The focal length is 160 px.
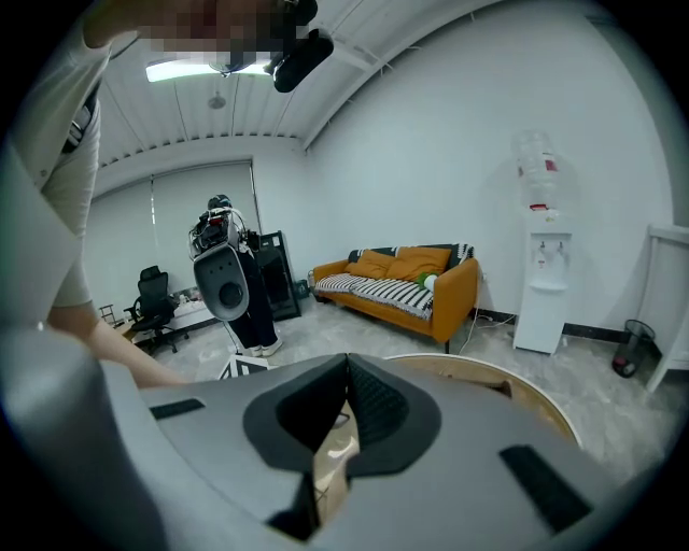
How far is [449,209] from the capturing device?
1.235 meters

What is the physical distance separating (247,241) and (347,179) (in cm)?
171.8

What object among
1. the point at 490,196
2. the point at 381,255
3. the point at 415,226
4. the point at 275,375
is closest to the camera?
the point at 275,375

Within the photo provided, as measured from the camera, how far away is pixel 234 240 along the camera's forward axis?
0.947 m

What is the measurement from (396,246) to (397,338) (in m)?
1.002

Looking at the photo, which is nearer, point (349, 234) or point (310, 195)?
point (349, 234)

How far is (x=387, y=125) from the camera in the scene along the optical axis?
4.609 ft

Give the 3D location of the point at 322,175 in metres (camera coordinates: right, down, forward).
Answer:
(-0.438, -1.738, 2.582)

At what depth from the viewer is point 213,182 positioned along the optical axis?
211.0cm

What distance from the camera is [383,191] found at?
174.3 centimetres

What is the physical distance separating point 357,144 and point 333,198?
36.53 inches

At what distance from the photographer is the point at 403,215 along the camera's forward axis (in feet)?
5.380

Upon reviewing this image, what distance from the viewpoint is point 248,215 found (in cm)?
251.7

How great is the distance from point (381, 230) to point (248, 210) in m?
2.324

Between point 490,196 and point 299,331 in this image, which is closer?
point 490,196

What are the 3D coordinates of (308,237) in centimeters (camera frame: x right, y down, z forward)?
(-72.1, -69.7, 292.2)

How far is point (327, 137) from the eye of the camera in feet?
7.203

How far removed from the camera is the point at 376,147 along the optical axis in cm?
162.0

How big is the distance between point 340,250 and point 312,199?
1160mm

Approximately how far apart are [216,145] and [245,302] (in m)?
2.941

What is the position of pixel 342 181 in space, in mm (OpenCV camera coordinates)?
(-68, -1402, 2239)

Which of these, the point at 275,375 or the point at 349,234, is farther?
the point at 349,234

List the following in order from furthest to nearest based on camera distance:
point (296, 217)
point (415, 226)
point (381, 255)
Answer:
point (296, 217) > point (381, 255) > point (415, 226)
